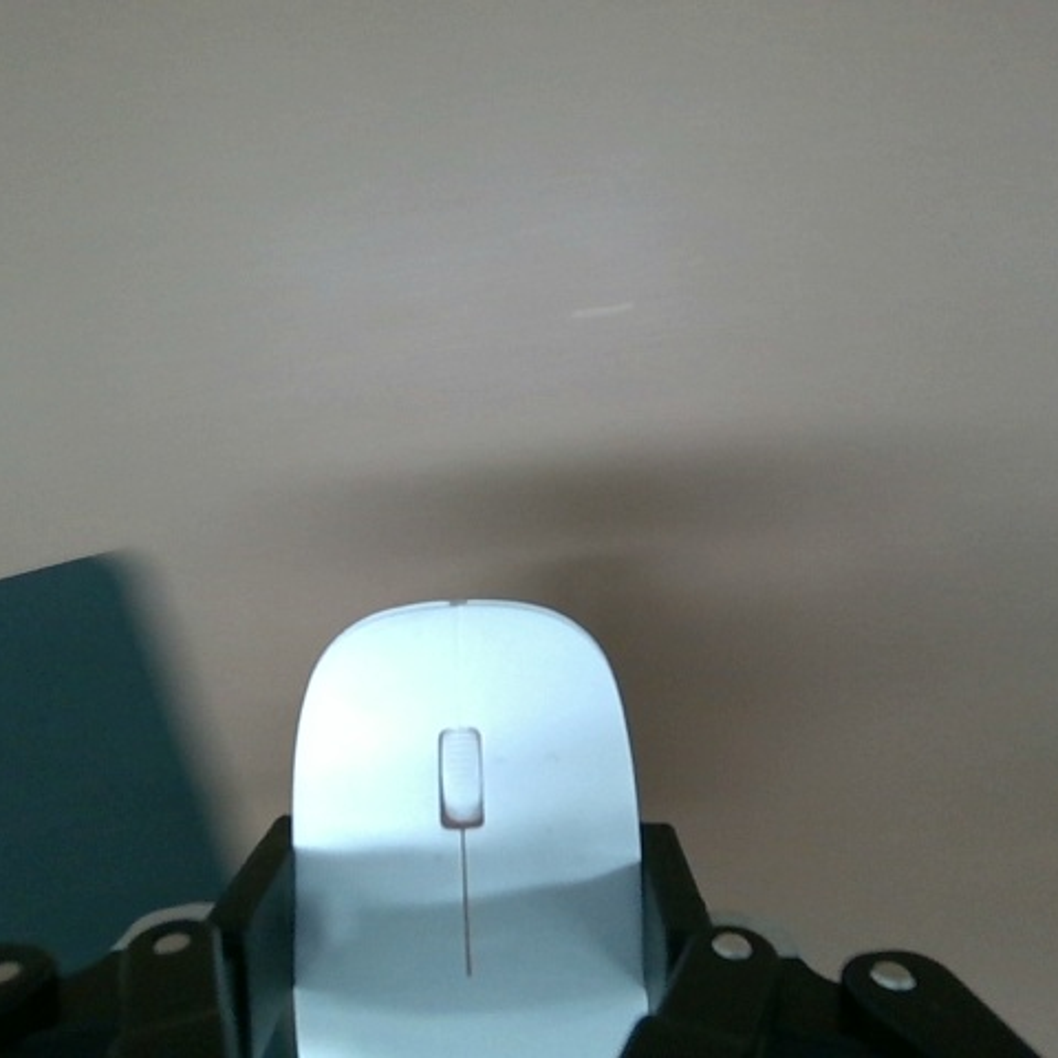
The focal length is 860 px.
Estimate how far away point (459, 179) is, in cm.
25.5
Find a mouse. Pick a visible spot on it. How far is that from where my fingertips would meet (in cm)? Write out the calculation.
Where the fingertips would meet: pixel (473, 861), depth: about 16.4 cm
Mouse: pixel (463, 799), depth: about 13.7 cm
Ahead = object depth - fingertip depth = 13.7 - 16.4 = -2.7 cm
Right of the fingertips: about 0.0 cm
Down from the fingertips: about -2.0 cm
Total distance = sqrt(ahead^2 + right^2 + down^2) = sqrt((-2.7)^2 + 0.0^2 + (-2.0)^2) = 3.4 cm
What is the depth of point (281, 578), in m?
0.282
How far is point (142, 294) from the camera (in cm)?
26.5
